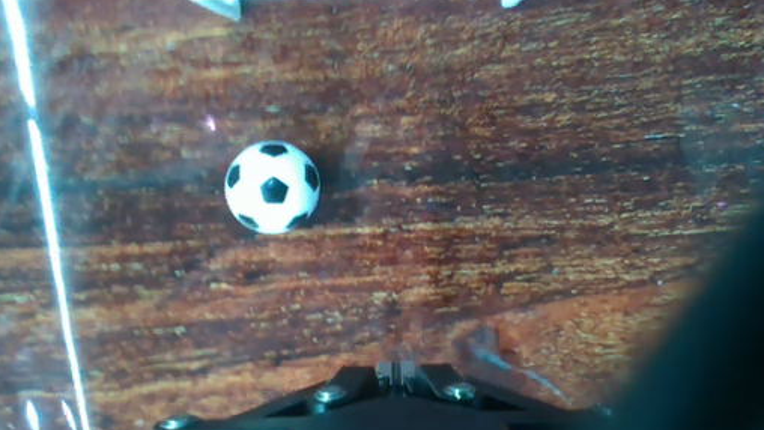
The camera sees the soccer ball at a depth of 255 millimetres.
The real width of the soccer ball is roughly 36 millimetres.
